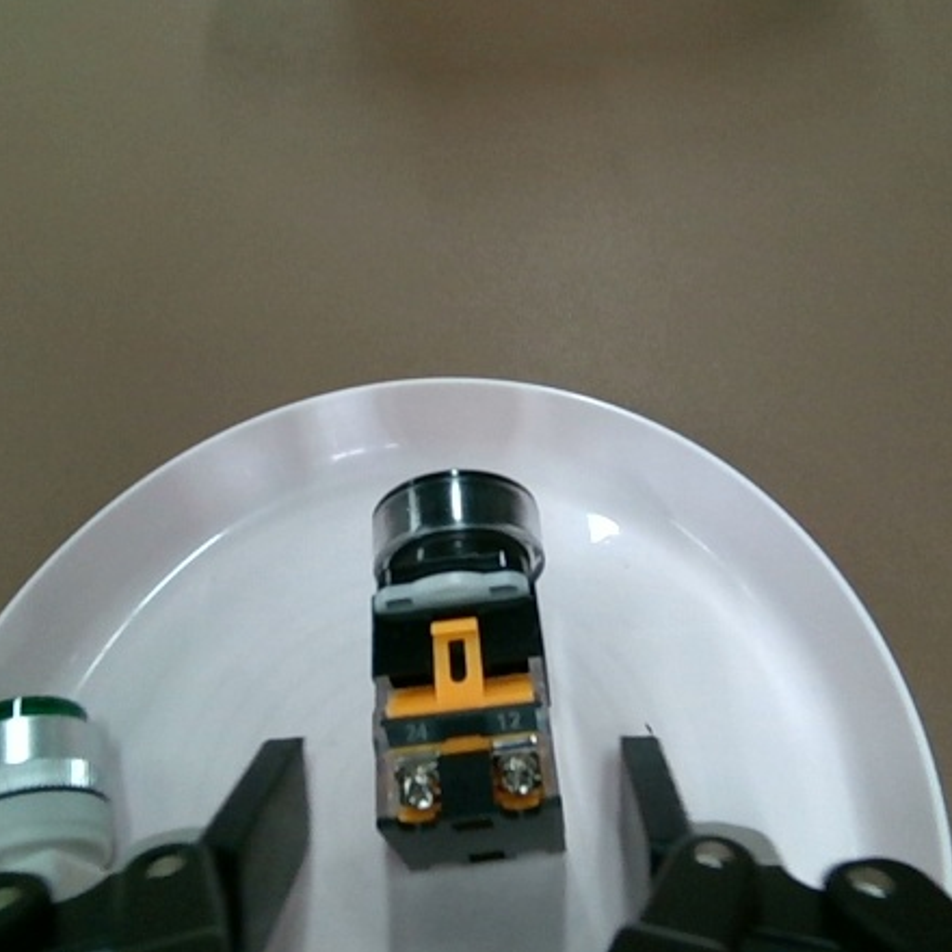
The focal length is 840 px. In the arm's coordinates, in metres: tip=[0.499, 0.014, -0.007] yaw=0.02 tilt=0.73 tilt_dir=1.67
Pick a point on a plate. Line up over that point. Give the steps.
Plate: at (200, 617)
Spot straight below the gripper: (460, 773)
Gap right in the image ≈ -0.058 m
Gap up in the image ≈ 0.035 m
Image right, in the arm's axes = (cos(yaw), sin(yaw)) = (cos(0.02), sin(0.02)) = (1.000, 0.020)
Image up, in the arm's axes = (-sin(yaw), cos(yaw)) = (-0.020, 1.000)
Move = gap right × image right + gap up × image up = -0.058 × (1.000, 0.020) + 0.035 × (-0.020, 1.000) = (-0.059, 0.034) m
New position = tip + move = (0.499, 0.014) + (-0.059, 0.034) = (0.440, 0.048) m
Distance to move = √((-0.059)² + 0.034²) = 0.068 m
Lined up before the move (within 0.02 m)? 0.068 ≥ 0.02, so no
